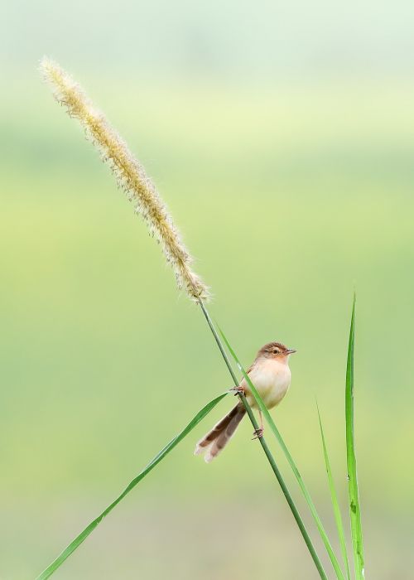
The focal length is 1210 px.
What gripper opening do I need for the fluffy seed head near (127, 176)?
23 mm
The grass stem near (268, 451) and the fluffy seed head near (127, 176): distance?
249 mm
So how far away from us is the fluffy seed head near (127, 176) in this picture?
977 mm
